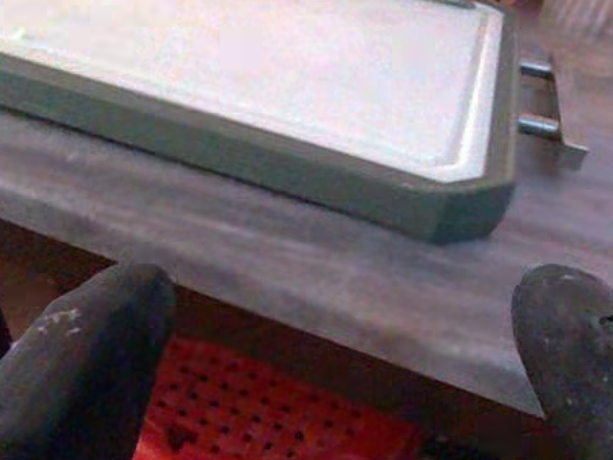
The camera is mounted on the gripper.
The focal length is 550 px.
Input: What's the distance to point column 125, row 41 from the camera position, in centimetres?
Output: approximately 22.8 centimetres
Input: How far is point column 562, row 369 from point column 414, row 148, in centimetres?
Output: approximately 12.6 centimetres
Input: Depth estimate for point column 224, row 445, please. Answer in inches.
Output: approximately 15.1 inches
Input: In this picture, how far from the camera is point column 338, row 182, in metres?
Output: approximately 0.180 metres
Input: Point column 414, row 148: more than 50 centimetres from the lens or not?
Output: nope
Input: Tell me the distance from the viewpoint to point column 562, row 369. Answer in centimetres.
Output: approximately 7.8 centimetres
